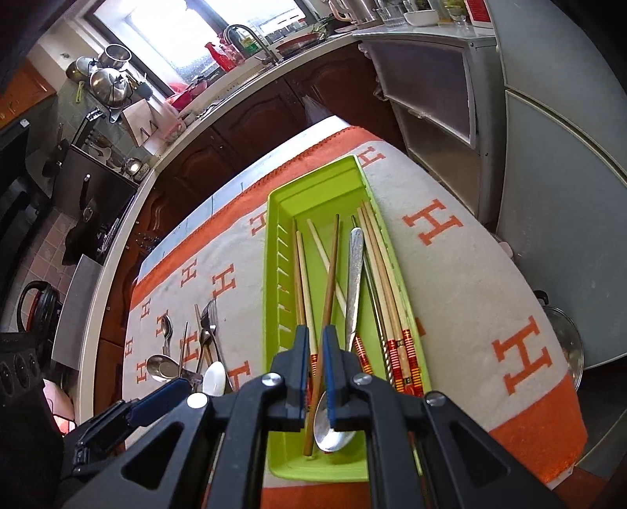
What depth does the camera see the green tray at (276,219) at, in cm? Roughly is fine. 27 centimetres
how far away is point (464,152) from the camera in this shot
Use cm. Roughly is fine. 57 centimetres
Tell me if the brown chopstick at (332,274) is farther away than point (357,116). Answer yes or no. No
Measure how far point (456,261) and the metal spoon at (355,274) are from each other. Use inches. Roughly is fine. 4 inches
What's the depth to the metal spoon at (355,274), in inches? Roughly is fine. 9 inches
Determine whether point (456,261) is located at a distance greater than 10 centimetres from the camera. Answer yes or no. Yes
